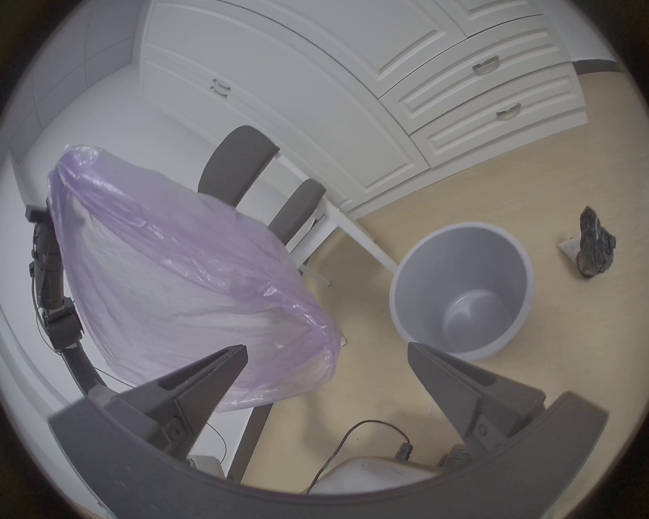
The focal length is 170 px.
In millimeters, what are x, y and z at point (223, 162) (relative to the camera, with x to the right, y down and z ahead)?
(-392, -380, 570)

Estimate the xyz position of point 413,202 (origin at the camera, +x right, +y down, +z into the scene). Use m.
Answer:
(0.429, -0.277, 0.763)

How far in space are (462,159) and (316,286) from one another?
0.986 meters

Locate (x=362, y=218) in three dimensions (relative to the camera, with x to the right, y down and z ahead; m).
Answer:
(0.240, -0.260, 1.065)

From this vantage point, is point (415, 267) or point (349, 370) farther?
point (349, 370)

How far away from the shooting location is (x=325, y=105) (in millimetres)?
562

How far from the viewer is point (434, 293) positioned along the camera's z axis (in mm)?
365

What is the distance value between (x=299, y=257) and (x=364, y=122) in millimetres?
606

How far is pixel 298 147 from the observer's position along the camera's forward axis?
771 mm

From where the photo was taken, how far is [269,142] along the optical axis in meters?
0.559

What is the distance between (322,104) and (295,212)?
1.822ft

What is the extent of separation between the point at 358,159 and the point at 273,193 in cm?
62.3

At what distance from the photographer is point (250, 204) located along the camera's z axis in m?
1.108

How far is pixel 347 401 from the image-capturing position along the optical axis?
0.474 meters

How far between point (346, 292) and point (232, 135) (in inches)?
32.09

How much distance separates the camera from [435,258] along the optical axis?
322 mm

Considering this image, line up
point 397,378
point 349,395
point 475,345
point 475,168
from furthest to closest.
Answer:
point 475,168 > point 349,395 > point 397,378 > point 475,345

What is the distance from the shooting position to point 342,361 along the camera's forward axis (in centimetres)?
59.1

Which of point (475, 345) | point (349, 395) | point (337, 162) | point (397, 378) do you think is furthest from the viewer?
point (337, 162)

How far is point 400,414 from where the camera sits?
1.107 ft

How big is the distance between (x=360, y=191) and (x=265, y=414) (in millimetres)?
1278

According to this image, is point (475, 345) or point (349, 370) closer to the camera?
point (475, 345)

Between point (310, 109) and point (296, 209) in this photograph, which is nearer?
point (296, 209)
